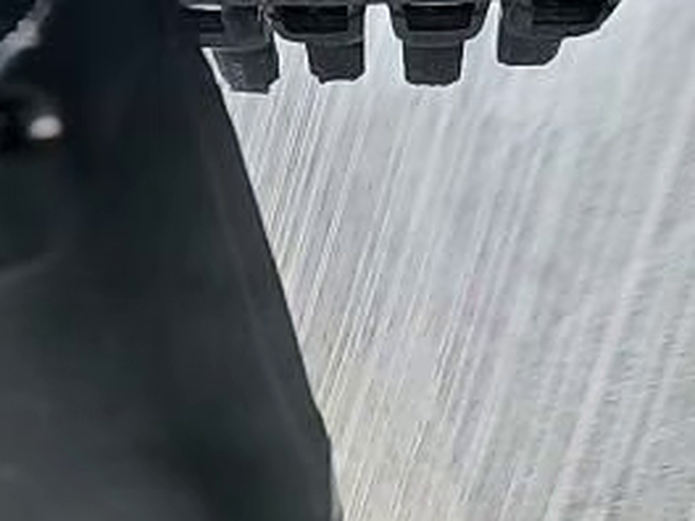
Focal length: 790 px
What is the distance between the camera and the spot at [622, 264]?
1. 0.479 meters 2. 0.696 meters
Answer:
2.
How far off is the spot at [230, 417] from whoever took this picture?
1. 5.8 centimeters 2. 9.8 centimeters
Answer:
1.
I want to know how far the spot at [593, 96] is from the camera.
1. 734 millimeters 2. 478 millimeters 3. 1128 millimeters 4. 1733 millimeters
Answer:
1.
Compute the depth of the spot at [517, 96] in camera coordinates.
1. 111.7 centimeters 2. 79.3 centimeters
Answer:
2.
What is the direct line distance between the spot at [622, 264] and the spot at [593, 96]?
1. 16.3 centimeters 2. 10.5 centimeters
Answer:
1.
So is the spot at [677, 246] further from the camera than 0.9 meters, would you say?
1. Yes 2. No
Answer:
2.
